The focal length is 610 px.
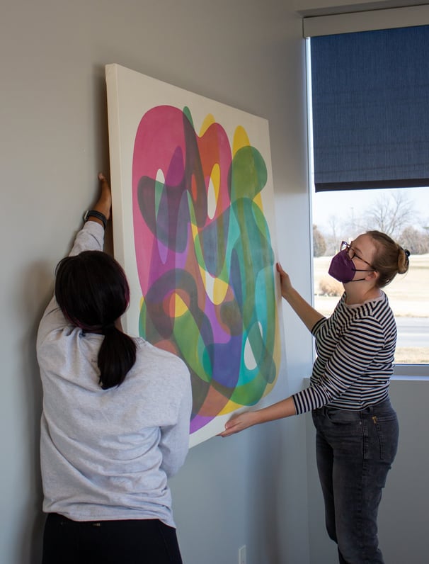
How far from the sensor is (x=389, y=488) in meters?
2.91

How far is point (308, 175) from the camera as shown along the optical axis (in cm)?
308

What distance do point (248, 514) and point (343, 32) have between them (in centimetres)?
228

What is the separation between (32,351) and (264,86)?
65.1 inches

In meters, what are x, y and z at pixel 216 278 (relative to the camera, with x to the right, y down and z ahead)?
(0.01, -0.01, 1.98)

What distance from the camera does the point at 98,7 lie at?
1.57 meters

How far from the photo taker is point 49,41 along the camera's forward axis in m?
1.41

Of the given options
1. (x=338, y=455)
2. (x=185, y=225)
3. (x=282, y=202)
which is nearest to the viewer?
(x=185, y=225)

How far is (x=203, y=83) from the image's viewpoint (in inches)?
81.2

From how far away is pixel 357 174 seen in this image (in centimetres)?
304

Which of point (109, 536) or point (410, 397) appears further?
point (410, 397)

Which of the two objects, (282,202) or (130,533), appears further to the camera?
(282,202)

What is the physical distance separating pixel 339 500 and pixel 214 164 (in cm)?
126

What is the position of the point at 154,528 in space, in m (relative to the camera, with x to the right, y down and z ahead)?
(-0.13, 0.55, 1.34)

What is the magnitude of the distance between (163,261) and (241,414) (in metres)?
0.63

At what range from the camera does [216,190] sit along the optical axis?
201 cm

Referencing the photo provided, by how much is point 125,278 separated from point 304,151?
191cm

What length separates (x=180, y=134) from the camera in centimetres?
181

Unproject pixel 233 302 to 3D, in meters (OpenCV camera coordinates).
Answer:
(0.06, 0.07, 2.07)

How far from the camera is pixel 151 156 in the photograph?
1.68 metres

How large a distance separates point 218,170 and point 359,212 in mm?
1300

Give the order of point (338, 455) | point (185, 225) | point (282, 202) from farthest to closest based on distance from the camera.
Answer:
point (282, 202)
point (338, 455)
point (185, 225)
